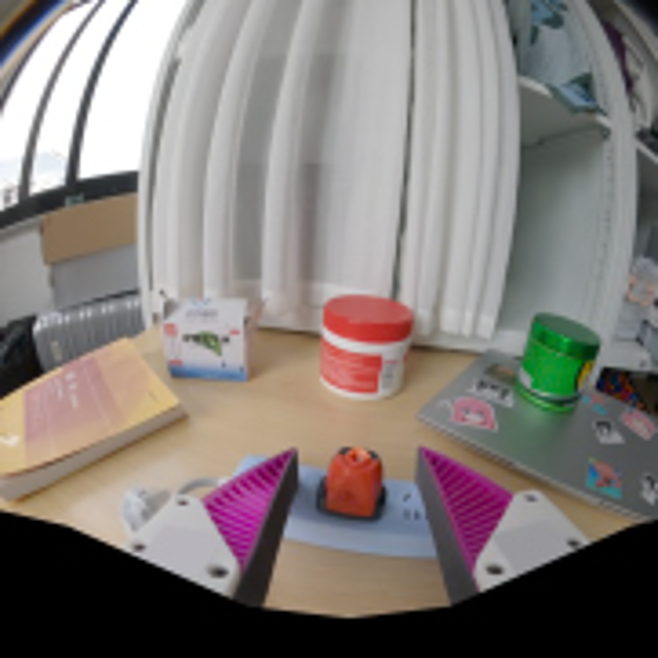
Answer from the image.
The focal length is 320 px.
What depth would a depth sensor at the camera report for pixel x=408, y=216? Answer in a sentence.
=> The distance between the camera and pixel x=408, y=216 comes out to 0.33 meters.
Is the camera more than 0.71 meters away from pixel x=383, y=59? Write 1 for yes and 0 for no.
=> 0
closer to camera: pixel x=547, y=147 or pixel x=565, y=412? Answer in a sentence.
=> When pixel x=547, y=147 and pixel x=565, y=412 are compared by distance to the camera, the closer is pixel x=565, y=412.
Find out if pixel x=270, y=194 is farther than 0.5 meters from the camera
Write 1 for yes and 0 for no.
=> 0
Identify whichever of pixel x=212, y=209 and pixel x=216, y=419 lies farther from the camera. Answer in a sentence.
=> Comparing how far pixel x=212, y=209 and pixel x=216, y=419 are from the camera, the farther is pixel x=212, y=209.
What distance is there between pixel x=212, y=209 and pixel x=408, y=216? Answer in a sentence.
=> The vector from pixel x=212, y=209 to pixel x=408, y=216 has a length of 0.23 meters.
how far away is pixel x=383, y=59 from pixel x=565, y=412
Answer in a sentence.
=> The distance separating pixel x=565, y=412 and pixel x=383, y=59 is roughly 0.49 meters.
